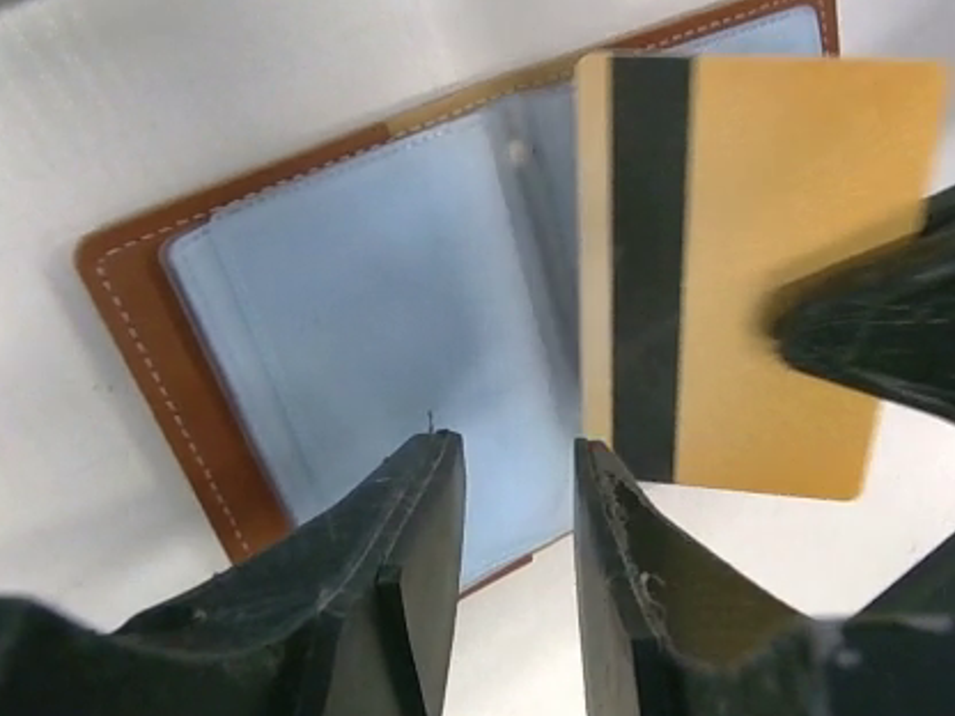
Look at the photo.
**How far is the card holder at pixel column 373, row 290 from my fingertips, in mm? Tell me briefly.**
My estimate: 43 millimeters.

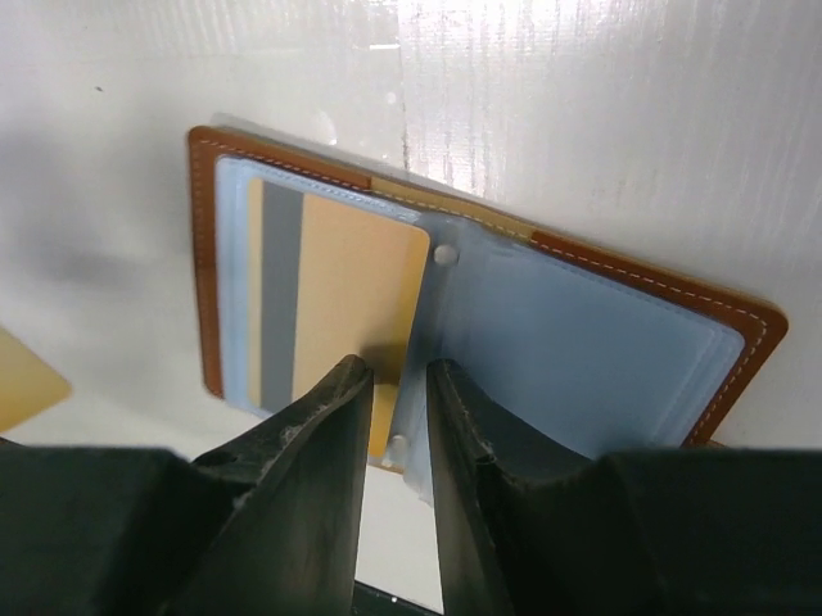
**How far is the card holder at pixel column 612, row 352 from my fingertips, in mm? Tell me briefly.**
My estimate: 59 millimeters.

